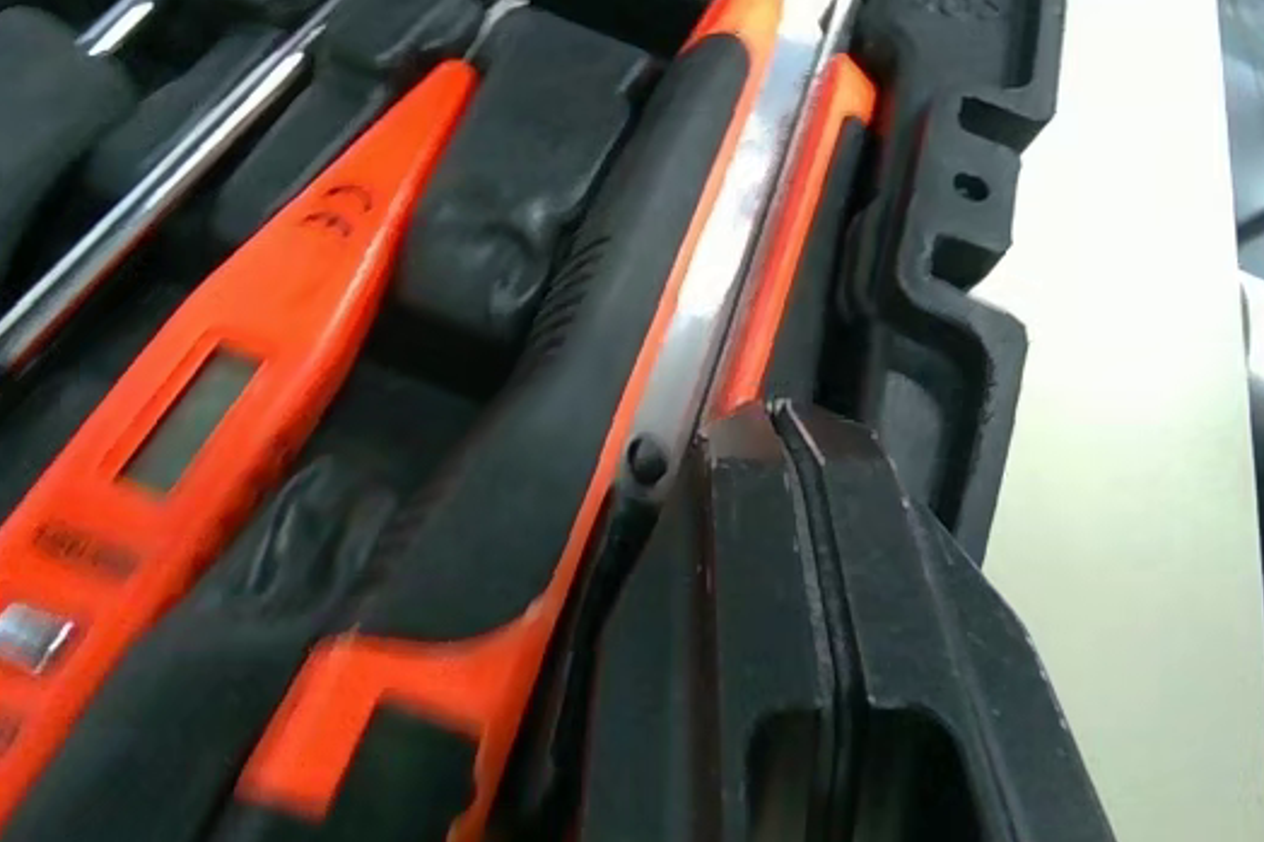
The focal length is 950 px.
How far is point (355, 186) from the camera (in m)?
0.11
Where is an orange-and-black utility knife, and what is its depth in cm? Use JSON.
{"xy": [367, 792], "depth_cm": 6.7}
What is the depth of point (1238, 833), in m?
0.10
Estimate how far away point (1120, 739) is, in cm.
10.5
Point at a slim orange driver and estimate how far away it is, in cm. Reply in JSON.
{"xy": [196, 430], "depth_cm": 8.8}
